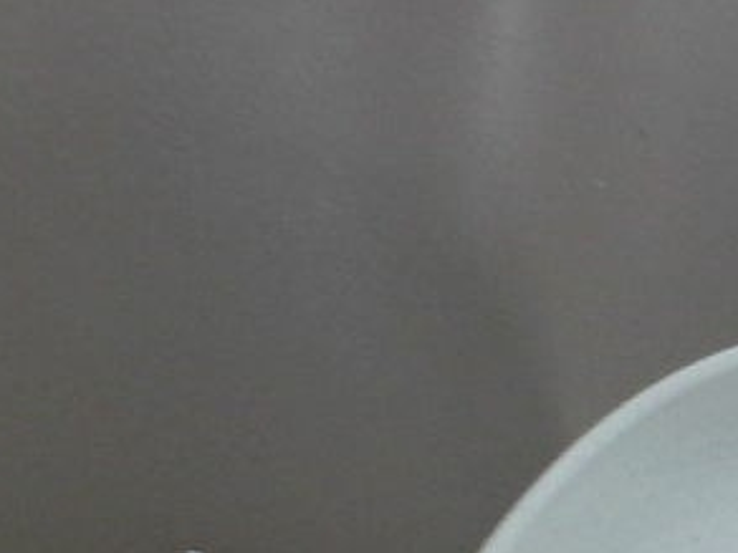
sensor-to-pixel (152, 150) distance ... 29.3 centimetres
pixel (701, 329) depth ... 35.2 centimetres
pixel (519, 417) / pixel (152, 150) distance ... 12.0 centimetres
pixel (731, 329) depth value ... 35.7 centimetres
